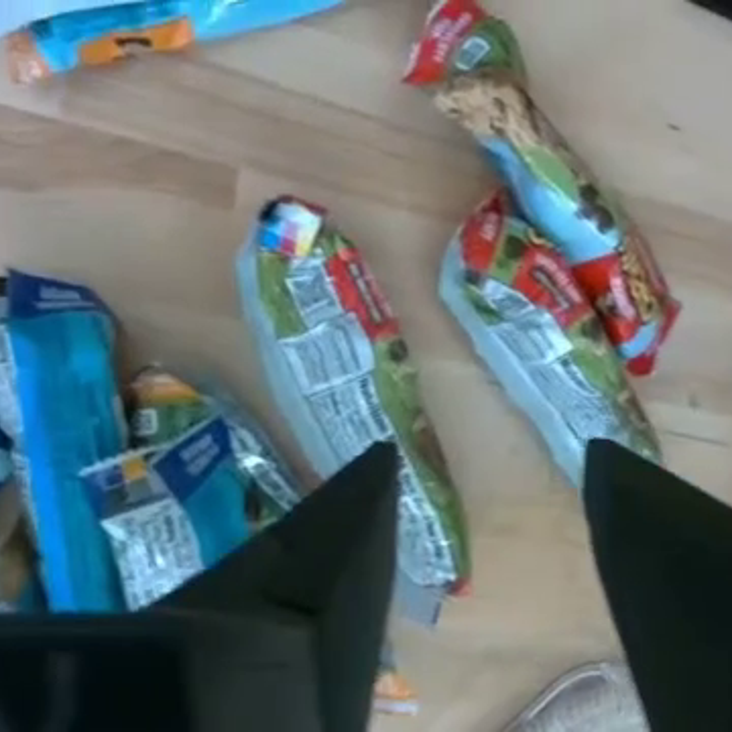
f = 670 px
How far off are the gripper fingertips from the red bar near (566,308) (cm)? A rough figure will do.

Around 11 cm

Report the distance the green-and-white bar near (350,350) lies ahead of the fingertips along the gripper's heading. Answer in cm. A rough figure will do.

Around 9 cm

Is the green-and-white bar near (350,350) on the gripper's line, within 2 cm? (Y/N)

N

